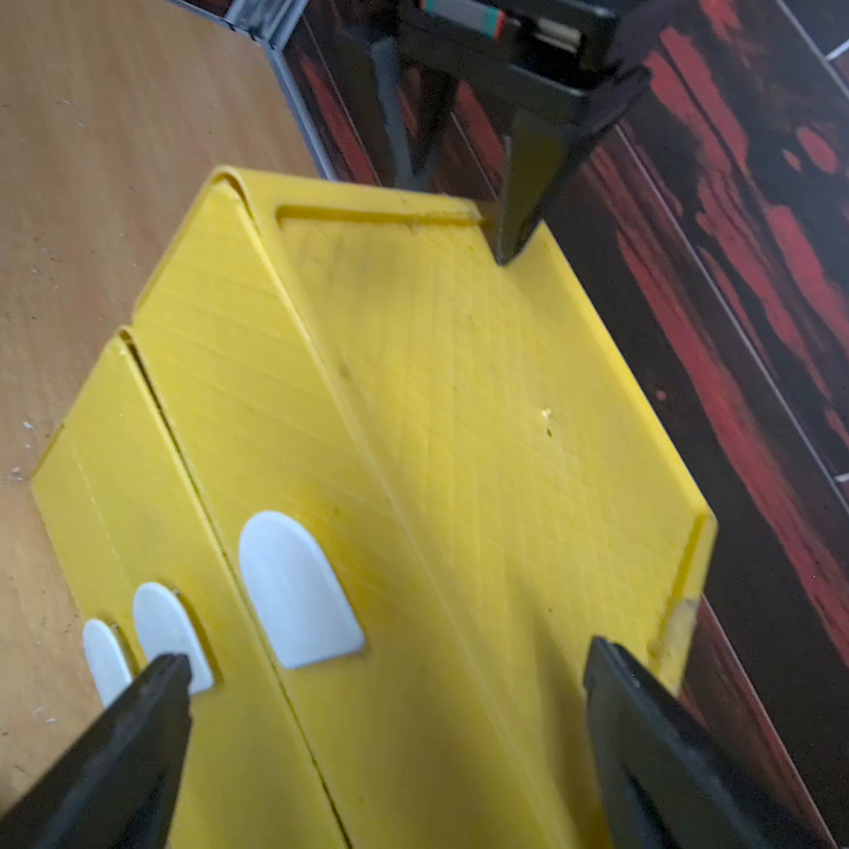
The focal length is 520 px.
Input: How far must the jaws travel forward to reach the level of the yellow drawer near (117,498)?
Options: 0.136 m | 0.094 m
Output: 0.094 m
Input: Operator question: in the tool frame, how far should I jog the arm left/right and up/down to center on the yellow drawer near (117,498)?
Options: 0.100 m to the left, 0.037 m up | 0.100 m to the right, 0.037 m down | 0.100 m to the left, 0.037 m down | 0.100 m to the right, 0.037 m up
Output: 0.100 m to the left, 0.037 m down
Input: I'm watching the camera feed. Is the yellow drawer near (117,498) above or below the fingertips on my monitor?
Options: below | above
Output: above
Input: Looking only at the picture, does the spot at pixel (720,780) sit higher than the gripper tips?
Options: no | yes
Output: no
